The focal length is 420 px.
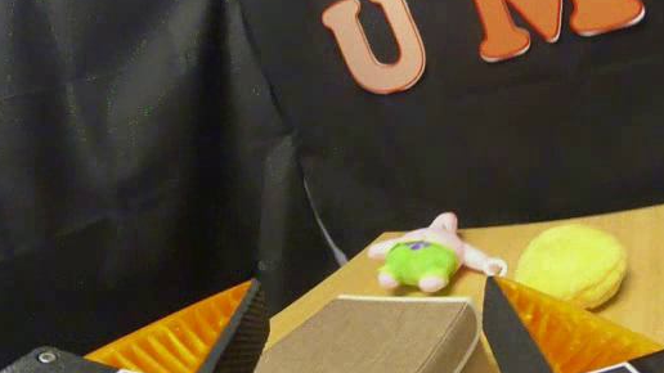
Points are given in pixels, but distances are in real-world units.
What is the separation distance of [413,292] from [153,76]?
974 millimetres

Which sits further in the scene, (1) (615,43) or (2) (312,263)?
(2) (312,263)

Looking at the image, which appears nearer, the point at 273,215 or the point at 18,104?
the point at 18,104

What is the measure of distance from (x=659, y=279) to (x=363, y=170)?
914mm

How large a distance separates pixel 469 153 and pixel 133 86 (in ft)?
3.123

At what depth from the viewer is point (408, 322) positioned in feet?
1.430

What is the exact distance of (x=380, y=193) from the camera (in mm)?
1265

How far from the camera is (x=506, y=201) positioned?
0.981 meters

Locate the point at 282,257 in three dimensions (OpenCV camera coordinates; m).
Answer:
(-0.162, 0.269, 1.355)

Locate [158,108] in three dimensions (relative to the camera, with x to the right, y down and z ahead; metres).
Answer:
(-0.511, -0.239, 1.146)

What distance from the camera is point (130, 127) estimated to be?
1.089 m

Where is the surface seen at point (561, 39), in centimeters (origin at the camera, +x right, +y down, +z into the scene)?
(46.8, -33.0, 71.8)

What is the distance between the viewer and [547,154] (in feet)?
2.814

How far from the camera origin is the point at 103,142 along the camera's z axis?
103.2 cm

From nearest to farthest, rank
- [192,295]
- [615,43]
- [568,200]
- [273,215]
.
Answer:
[615,43] < [568,200] < [192,295] < [273,215]

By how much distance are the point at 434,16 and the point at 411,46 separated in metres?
0.113

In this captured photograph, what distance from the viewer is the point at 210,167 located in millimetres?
1249

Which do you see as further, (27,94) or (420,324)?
(27,94)

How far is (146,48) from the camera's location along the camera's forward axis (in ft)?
3.715

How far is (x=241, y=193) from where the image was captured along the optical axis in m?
1.312

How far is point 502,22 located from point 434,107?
30.6cm

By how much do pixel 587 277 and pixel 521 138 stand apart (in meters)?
0.510

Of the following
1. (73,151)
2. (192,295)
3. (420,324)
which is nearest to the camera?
(420,324)
